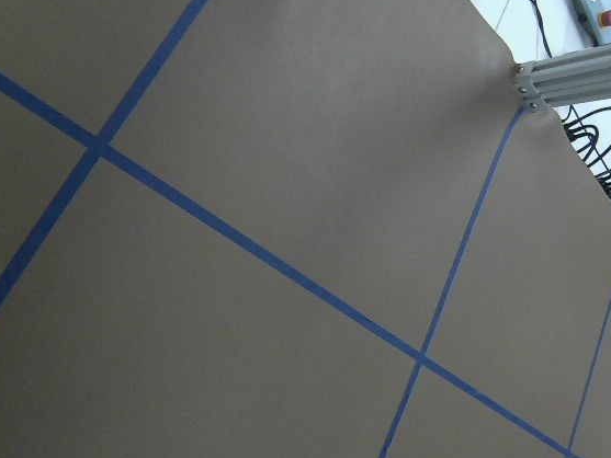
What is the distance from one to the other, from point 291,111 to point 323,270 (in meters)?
0.152

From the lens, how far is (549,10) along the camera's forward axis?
0.895 m

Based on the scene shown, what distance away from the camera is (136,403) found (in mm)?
392

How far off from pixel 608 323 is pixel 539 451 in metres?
0.260

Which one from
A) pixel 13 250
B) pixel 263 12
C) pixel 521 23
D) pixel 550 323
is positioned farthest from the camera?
pixel 521 23

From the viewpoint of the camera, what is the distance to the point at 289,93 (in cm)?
46.0

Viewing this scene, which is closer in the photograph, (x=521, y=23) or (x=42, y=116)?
(x=42, y=116)

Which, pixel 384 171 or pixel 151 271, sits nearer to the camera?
pixel 151 271

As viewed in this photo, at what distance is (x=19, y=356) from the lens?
0.346 m

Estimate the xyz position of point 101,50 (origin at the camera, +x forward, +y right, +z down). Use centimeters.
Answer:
(36.7, -14.6, -12.8)

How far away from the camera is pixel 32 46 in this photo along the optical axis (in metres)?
0.342

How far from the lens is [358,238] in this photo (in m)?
0.514

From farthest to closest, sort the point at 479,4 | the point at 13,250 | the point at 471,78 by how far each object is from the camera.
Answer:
the point at 479,4 → the point at 471,78 → the point at 13,250

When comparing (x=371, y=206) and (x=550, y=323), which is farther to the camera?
(x=550, y=323)

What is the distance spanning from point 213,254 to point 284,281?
0.075m

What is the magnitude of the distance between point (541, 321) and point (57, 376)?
61.9cm

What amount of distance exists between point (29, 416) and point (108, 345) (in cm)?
6.5

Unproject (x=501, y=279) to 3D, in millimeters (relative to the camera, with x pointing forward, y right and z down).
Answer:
(658, 256, 67)

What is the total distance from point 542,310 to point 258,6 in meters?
0.562

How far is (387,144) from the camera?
1.745 ft

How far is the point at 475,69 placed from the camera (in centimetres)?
61.1

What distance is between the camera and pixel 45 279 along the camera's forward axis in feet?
1.159

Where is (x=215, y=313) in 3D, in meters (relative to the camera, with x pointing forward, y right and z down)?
(0.426, -0.074, 0.070)
